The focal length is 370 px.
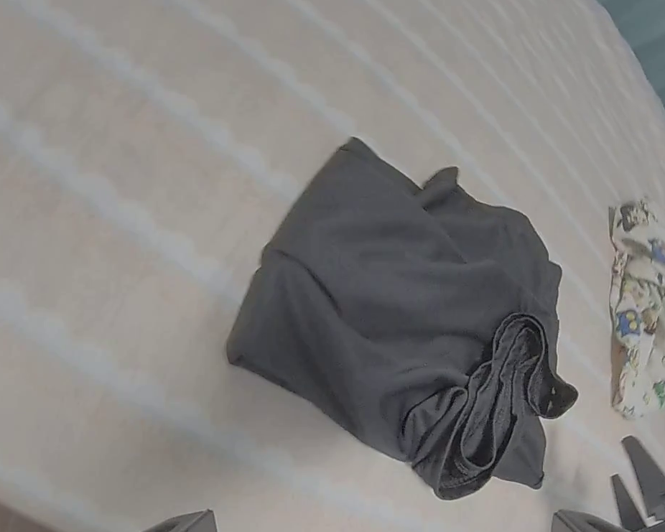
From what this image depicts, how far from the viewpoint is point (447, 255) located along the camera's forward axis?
256mm

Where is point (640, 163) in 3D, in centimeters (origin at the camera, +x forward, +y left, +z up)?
(61.1, -61.2, 24.0)

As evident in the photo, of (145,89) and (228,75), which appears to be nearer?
(145,89)

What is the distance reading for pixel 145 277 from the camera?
0.20 meters

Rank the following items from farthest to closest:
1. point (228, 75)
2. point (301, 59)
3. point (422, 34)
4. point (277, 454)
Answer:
point (422, 34) → point (301, 59) → point (228, 75) → point (277, 454)

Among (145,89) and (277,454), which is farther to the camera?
(145,89)

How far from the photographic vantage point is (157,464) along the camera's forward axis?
0.17m

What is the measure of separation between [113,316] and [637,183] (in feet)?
2.67

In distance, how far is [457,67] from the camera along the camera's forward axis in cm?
37.3

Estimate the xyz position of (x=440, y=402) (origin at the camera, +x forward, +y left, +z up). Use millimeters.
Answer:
(238, -74, -93)

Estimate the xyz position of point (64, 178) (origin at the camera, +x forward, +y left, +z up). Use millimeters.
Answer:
(191, 150, 54)

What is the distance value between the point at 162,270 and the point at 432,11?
1.303 ft

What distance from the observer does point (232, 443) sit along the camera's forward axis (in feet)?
0.63

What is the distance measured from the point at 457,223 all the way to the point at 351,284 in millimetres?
115

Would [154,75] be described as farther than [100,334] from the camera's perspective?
Yes

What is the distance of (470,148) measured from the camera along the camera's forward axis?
0.35m

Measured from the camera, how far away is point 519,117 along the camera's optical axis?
407 mm

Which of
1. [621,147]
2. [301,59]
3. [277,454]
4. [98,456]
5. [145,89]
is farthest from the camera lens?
[621,147]

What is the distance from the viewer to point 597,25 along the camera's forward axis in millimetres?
723

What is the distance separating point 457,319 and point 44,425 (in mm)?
257

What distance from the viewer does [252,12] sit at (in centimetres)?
27.5

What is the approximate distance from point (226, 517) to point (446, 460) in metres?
0.16

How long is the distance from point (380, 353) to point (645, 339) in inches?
16.60
